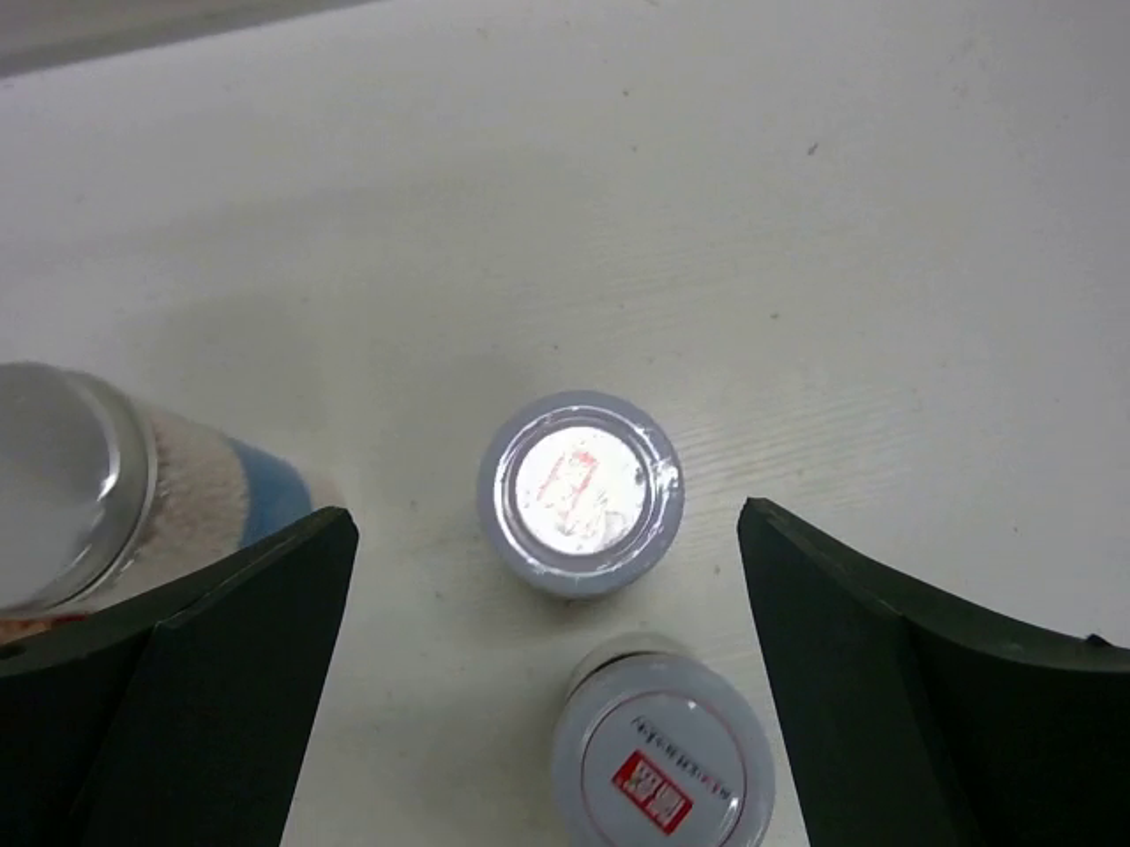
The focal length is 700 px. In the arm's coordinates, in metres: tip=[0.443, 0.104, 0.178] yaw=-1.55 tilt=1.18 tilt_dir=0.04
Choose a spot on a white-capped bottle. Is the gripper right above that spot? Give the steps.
White-capped bottle: at (662, 773)
Going straight down, the gripper lands at: (563, 554)
Offset right in the image ≈ 0.026 m
Offset up in the image ≈ -0.060 m
Image right, in the arm's axes = (cos(yaw), sin(yaw)) = (cos(-1.55), sin(-1.55)) = (0.021, -1.000)
Image up, in the arm's axes = (-sin(yaw), cos(yaw)) = (1.000, 0.021)
Move = offset right × image right + offset up × image up = 0.026 × (0.021, -1.000) + (-0.060) × (1.000, 0.021) = (-0.059, -0.027) m
New position = tip + move = (0.443, 0.104) + (-0.059, -0.027) = (0.384, 0.077) m
Distance to move = √((-0.059)² + (-0.027)²) = 0.065 m
Lined up (within 0.02 m)? 0.065 ≥ 0.02, so no
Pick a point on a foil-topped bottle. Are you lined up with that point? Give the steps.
Foil-topped bottle: at (581, 496)
Going straight down, the gripper lands at: (563, 554)
Offset right in the image ≈ 0.005 m
Offset up in the image ≈ 0.017 m
Image right, in the arm's axes = (cos(yaw), sin(yaw)) = (cos(-1.55), sin(-1.55)) = (0.021, -1.000)
Image up, in the arm's axes = (-sin(yaw), cos(yaw)) = (1.000, 0.021)
Move = offset right × image right + offset up × image up = 0.005 × (0.021, -1.000) + 0.017 × (1.000, 0.021) = (0.017, -0.005) m
New position = tip + move = (0.443, 0.104) + (0.017, -0.005) = (0.460, 0.099) m
Distance to move = √(0.017² + (-0.005)²) = 0.018 m
Lined up (within 0.02 m)? 0.018 < 0.02, so yes
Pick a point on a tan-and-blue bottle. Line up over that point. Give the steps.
Tan-and-blue bottle: at (106, 486)
Going straight down, the gripper lands at: (563, 554)
Offset right in the image ≈ -0.100 m
Offset up in the image ≈ 0.009 m
Image right, in the arm's axes = (cos(yaw), sin(yaw)) = (cos(-1.55), sin(-1.55)) = (0.021, -1.000)
Image up, in the arm's axes = (-sin(yaw), cos(yaw)) = (1.000, 0.021)
Move = offset right × image right + offset up × image up = -0.100 × (0.021, -1.000) + 0.009 × (1.000, 0.021) = (0.007, 0.100) m
New position = tip + move = (0.443, 0.104) + (0.007, 0.100) = (0.450, 0.204) m
Distance to move = √(0.007² + 0.100²) = 0.100 m
Already lined up (within 0.02 m)? 0.100 ≥ 0.02, so no
